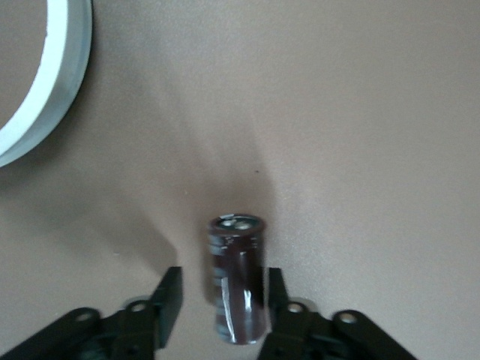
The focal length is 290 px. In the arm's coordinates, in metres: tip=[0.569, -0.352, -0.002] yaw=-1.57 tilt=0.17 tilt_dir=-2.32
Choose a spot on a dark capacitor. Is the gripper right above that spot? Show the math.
Dark capacitor: at (238, 277)
Spot straight below the gripper: (224, 293)
Error right in the image ≈ 0.006 m
Error up in the image ≈ 0.024 m
Image right, in the arm's axes = (cos(yaw), sin(yaw)) = (cos(-1.57), sin(-1.57)) = (0.001, -1.000)
Image up, in the arm's axes = (-sin(yaw), cos(yaw)) = (1.000, 0.001)
Move = error right × image right + error up × image up = 0.006 × (0.001, -1.000) + 0.024 × (1.000, 0.001) = (0.024, -0.006) m
Goal = tip + move = (0.569, -0.352) + (0.024, -0.006) = (0.593, -0.358) m
Distance to move = √(0.024² + (-0.006)²) = 0.025 m
Lined up (within 0.02 m)? 0.025 ≥ 0.02, so no
